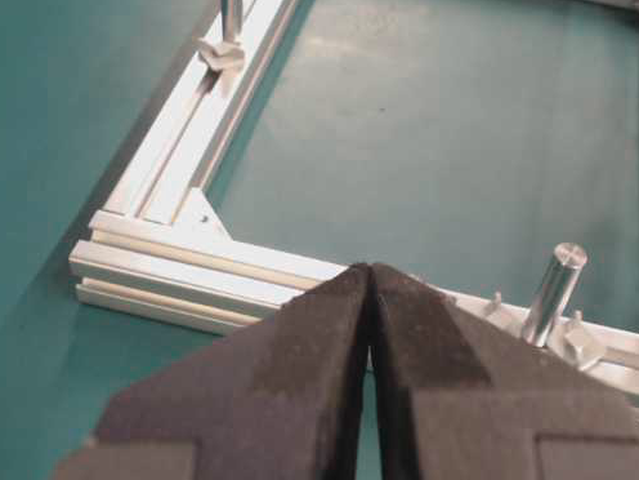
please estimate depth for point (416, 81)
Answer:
About 19.7in
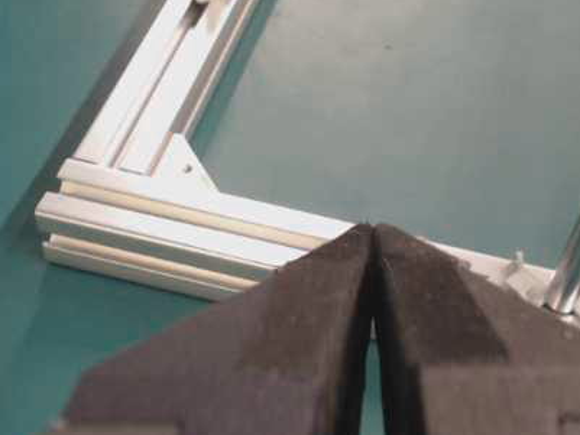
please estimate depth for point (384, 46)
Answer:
About 18.7in
